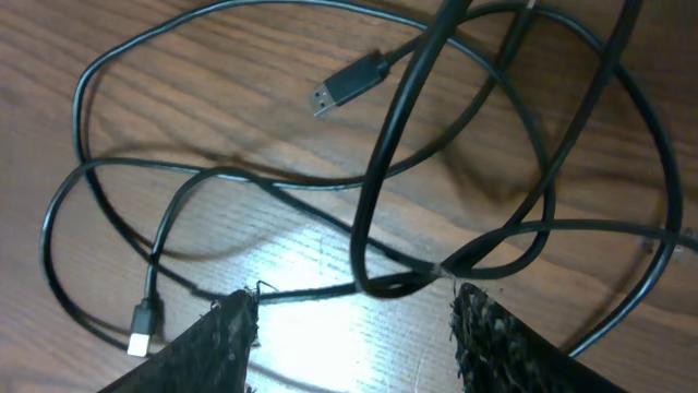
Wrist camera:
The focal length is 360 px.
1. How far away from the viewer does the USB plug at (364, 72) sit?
17.7 centimeters
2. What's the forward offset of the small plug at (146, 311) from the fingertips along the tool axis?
10.4 centimeters
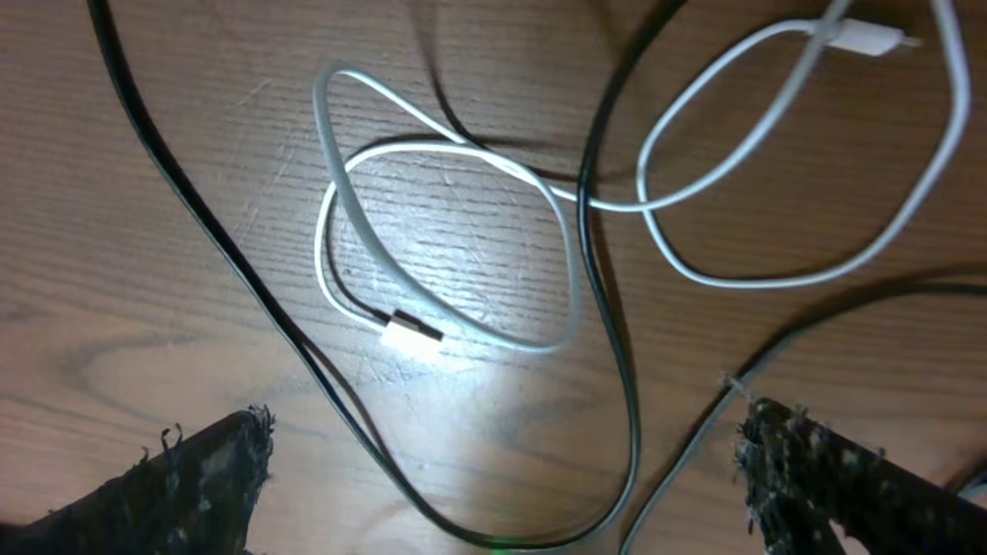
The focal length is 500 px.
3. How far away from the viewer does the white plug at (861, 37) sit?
15.8 centimeters
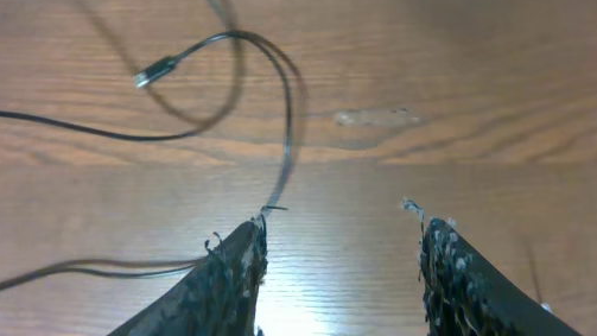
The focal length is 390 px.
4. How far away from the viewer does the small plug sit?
39.3 centimeters
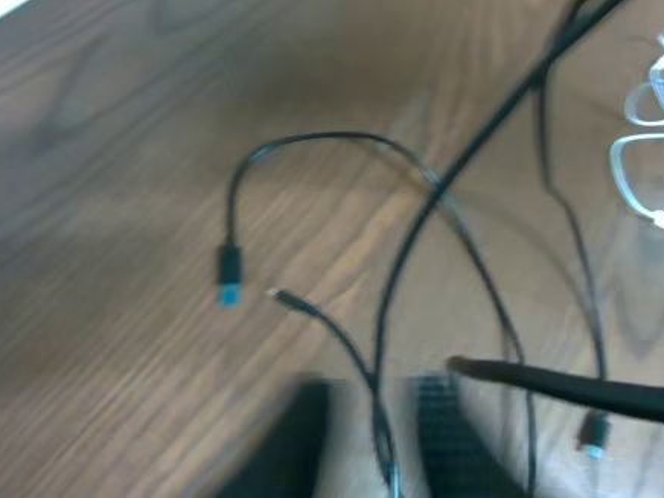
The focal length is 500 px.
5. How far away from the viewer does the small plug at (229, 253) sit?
34.2 centimeters
